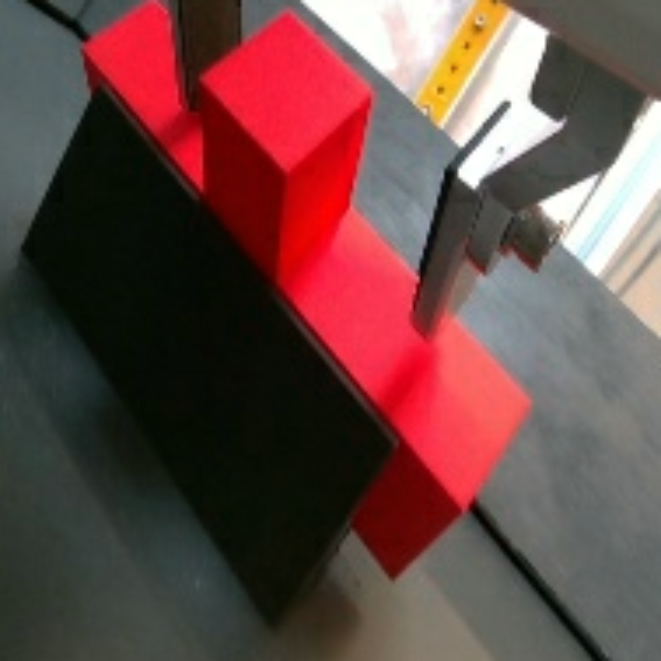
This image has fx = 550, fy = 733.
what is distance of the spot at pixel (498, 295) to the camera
42.1 centimeters.
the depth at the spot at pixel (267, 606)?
14.2 centimeters.
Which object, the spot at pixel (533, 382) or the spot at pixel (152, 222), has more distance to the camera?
The spot at pixel (533, 382).
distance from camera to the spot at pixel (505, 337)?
40.6 centimeters.
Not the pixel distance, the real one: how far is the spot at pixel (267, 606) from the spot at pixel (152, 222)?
8.5 centimeters.
